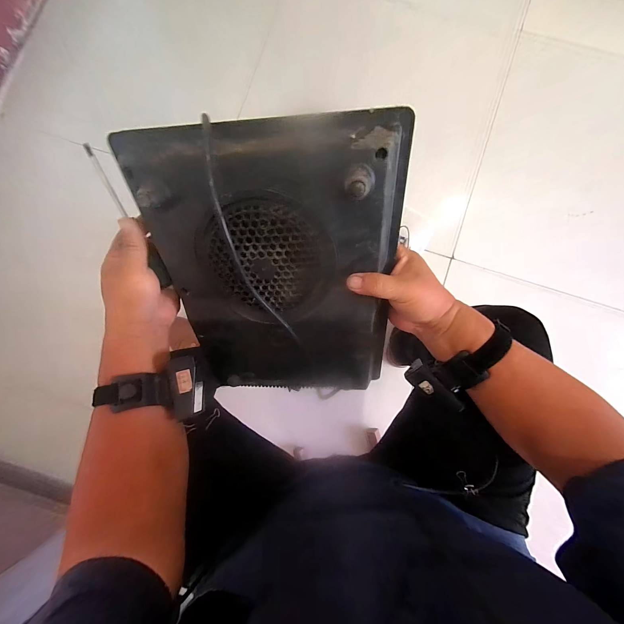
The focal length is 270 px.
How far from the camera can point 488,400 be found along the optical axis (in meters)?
0.284

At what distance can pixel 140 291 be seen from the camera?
0.961 ft

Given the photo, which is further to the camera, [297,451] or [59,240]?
[59,240]

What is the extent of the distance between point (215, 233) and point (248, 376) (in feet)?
0.703

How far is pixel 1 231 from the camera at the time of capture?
97.0cm

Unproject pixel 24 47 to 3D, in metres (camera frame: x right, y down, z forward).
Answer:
(-0.953, -0.878, 0.876)

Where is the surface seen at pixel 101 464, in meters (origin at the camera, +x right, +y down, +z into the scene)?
(-0.205, 0.148, 0.258)

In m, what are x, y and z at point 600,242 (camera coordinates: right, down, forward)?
(1.095, -0.265, 1.012)

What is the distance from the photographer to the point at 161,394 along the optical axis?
29.7 cm

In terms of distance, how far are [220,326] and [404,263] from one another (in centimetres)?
23.8

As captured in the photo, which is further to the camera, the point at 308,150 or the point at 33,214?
the point at 33,214

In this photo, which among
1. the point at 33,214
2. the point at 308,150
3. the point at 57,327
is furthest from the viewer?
the point at 57,327

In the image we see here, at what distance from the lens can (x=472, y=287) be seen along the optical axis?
56.89 inches

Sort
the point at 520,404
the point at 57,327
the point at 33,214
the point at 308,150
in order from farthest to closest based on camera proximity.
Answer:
the point at 57,327 → the point at 33,214 → the point at 520,404 → the point at 308,150

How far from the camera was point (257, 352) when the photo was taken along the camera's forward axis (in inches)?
14.04

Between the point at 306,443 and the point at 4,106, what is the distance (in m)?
1.474

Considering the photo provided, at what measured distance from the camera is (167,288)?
34.0cm

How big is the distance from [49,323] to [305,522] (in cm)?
162.8

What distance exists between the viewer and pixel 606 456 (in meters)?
0.225

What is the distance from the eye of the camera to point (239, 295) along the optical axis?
306mm

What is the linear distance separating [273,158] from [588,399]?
35.6cm

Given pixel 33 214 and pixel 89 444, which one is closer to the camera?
pixel 89 444

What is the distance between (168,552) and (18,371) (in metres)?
1.556
